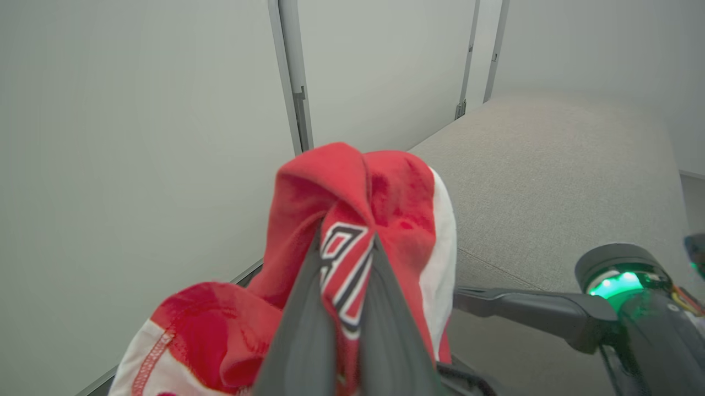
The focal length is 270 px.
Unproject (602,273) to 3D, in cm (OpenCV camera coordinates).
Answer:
(13.8, 4.6, 14.2)

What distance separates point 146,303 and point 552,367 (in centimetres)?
74.8

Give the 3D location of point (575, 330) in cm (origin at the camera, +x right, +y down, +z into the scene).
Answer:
(10.6, 6.7, 12.2)

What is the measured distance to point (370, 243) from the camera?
0.244 feet

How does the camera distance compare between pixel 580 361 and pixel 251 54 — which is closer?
pixel 580 361

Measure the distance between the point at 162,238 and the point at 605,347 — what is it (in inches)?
26.40

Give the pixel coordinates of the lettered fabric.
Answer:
(352, 258)

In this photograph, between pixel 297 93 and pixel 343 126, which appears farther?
pixel 343 126

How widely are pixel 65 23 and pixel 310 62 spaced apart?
45.0 centimetres

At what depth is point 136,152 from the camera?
46.4 centimetres

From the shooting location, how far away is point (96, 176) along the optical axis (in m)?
0.431

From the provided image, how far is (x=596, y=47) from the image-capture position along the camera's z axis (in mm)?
1009

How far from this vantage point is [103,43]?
382 millimetres

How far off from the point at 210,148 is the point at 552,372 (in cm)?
68.8

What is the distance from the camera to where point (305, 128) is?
0.742 metres

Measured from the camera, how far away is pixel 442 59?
3.693 feet

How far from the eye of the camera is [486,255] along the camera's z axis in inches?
15.50

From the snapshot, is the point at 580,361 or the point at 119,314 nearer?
the point at 580,361
